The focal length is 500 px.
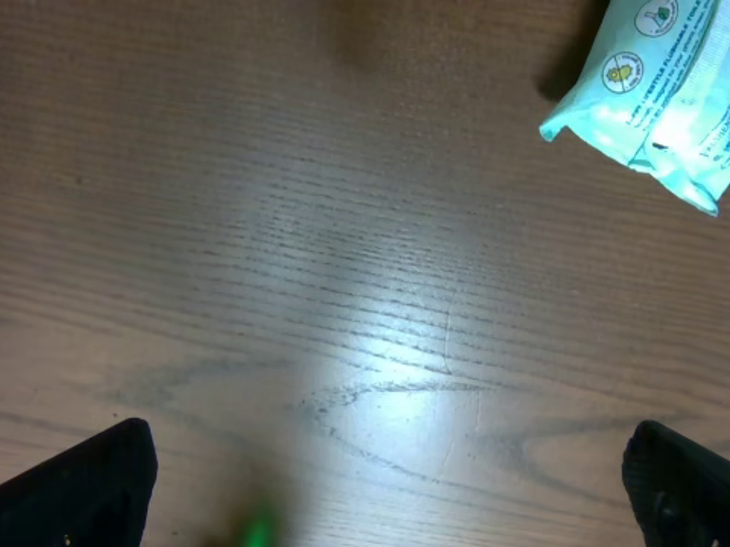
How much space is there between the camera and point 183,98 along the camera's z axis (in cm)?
20.7

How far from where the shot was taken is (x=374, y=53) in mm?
194

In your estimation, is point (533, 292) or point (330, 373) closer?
point (533, 292)

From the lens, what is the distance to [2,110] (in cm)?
21.4

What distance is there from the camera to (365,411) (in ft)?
0.895

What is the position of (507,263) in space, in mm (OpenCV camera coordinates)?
(67, -5, 230)

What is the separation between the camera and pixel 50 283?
25.0 centimetres

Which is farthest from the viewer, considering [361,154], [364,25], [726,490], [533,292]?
[533,292]

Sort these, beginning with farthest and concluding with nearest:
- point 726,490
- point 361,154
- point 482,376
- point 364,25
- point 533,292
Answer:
point 482,376 > point 533,292 > point 361,154 > point 364,25 > point 726,490

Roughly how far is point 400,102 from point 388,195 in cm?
4.0

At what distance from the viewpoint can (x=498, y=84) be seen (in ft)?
0.643

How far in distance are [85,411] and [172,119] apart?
0.179 metres

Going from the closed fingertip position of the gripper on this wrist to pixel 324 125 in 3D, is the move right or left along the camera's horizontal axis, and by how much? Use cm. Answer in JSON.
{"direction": "left", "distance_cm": 2.0}

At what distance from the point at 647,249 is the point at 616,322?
0.040 meters

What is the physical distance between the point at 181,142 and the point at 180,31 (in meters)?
0.044

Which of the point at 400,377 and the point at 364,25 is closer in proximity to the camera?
the point at 364,25

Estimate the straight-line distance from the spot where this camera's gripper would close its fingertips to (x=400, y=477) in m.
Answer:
0.217

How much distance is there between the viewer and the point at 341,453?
288 mm

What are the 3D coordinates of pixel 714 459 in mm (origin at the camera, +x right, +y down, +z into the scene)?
(53, 28, 72)

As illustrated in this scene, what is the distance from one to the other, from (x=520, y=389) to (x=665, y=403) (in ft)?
0.259

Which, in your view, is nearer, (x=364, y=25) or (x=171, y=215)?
(x=364, y=25)

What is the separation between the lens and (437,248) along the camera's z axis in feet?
0.750

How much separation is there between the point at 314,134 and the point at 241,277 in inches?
3.09

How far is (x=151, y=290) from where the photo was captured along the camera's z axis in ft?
0.814

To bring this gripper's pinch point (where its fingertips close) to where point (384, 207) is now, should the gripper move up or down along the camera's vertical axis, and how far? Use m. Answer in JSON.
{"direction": "up", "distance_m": 0.063}

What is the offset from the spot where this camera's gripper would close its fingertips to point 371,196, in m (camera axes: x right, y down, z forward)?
(0.000, -0.068, 0.125)

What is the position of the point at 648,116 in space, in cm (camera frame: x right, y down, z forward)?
(9.8, -5.4, 16.6)
